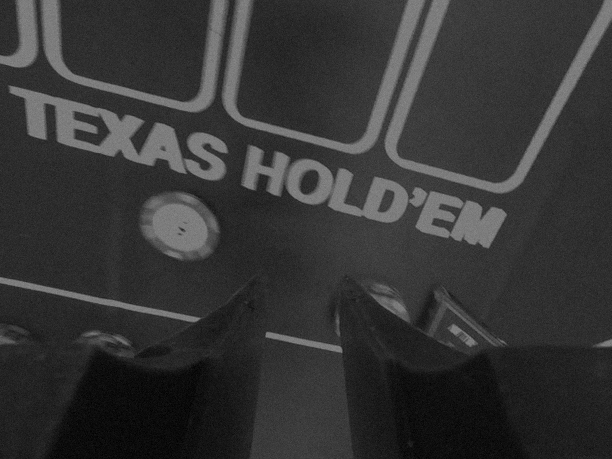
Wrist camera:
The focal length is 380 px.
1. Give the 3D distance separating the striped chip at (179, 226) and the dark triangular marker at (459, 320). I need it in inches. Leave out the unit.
6.7
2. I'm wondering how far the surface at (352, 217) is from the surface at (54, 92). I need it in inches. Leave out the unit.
6.1
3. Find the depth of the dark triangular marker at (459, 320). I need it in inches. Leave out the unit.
8.8
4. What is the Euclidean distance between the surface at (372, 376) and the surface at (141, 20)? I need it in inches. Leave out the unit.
6.6
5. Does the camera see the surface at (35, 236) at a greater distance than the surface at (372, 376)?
yes
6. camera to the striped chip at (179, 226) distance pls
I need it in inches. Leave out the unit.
7.9
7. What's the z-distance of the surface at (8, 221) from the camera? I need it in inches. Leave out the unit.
8.0
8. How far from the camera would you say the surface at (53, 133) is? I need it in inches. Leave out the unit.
7.1
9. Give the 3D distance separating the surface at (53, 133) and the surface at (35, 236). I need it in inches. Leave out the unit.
2.5
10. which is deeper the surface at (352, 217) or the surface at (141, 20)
surface at (352, 217)
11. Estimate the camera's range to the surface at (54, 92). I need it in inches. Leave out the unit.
6.8
